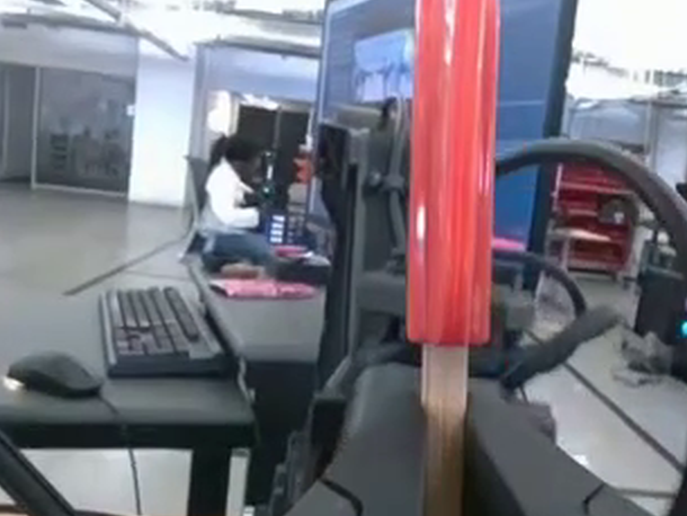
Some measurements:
| which farther the spot at pixel (388, 41) or the spot at pixel (64, 122) | The spot at pixel (64, 122). |
| greater camera distance (the spot at pixel (93, 212), the spot at pixel (523, 429)) | The spot at pixel (93, 212). |
| camera-to-spot at pixel (393, 300) distance | 26.2 centimetres. |
| the spot at pixel (523, 429) distance from the spot at pixel (395, 68) | 103.6 centimetres. |
| the spot at pixel (395, 68) depth (from camera) | 107.9 centimetres. |
| distance from camera to the spot at pixel (102, 332) | 107.9 centimetres. |
